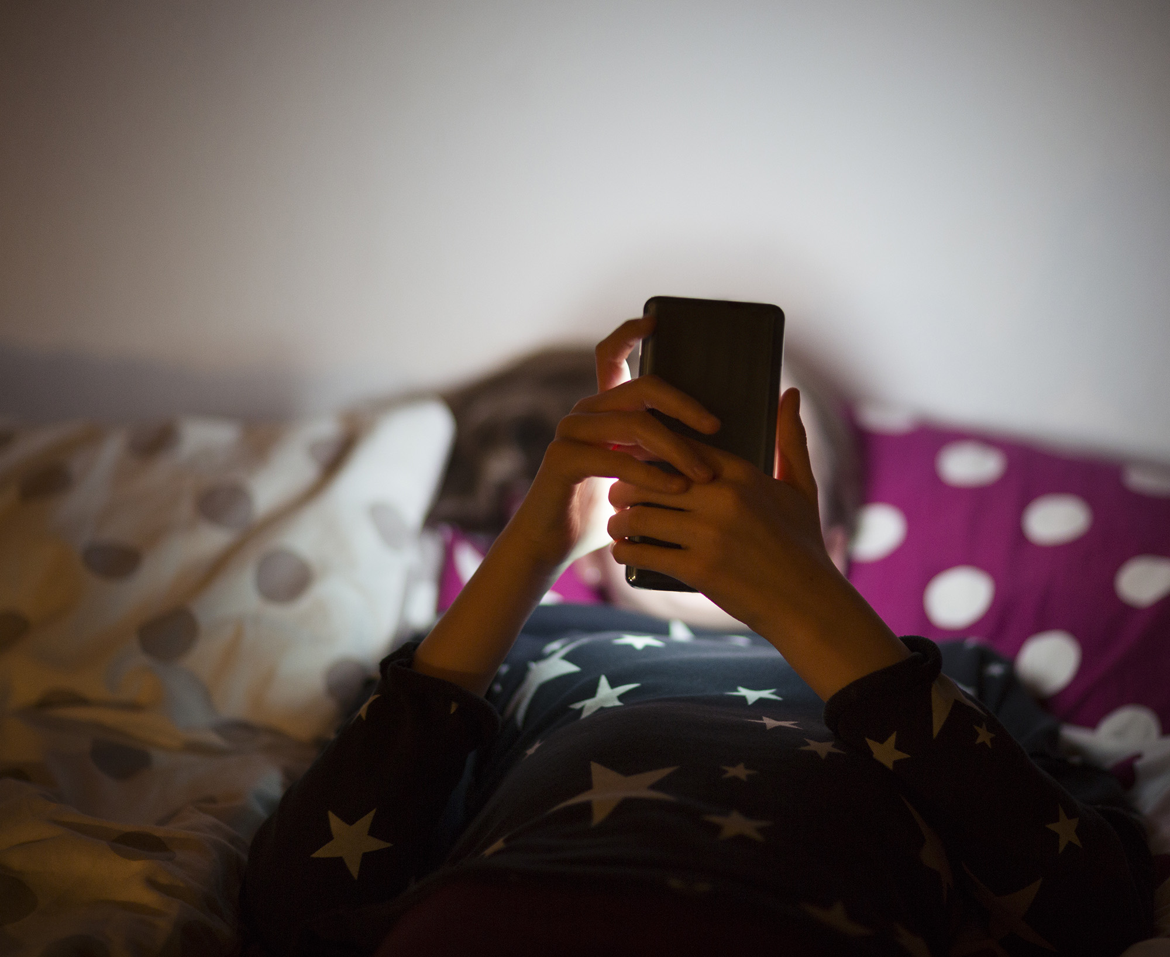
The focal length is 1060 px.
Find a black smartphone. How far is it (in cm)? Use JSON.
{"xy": [717, 380], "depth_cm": 55.0}
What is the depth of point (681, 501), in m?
0.505
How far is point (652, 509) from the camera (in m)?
0.512
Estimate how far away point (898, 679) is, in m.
0.484
